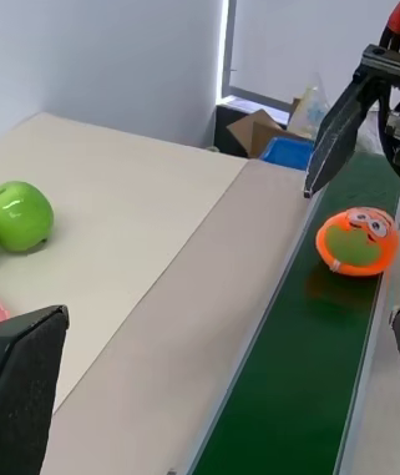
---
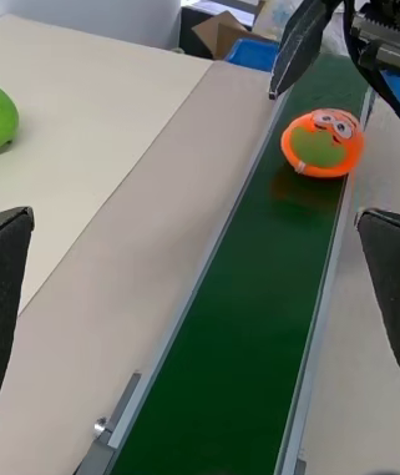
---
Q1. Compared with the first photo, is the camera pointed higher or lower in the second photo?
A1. lower

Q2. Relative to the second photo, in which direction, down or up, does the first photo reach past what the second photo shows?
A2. up

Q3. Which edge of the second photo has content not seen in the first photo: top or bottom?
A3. bottom

